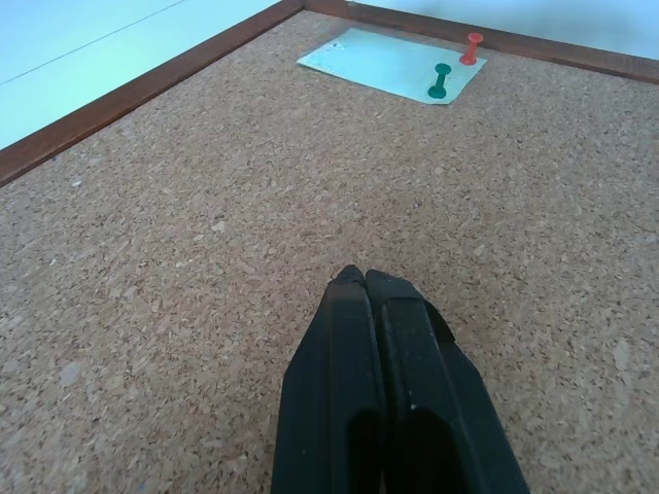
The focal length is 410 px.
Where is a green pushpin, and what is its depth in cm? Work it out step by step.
Position in the image: (441, 83)
Endpoints: (435, 97), (445, 64)
Apparent size = √((445 - 435)² + (97 - 64)²) = 34 px
True size ≈ 1.3 cm
Depth = focal length · true size / apparent size = 410 · 1.3 / 34 = 15.7 cm
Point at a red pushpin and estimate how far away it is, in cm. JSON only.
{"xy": [472, 48], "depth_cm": 18.4}
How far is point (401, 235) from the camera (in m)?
0.119
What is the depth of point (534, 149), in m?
0.144
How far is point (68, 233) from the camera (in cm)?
12.4
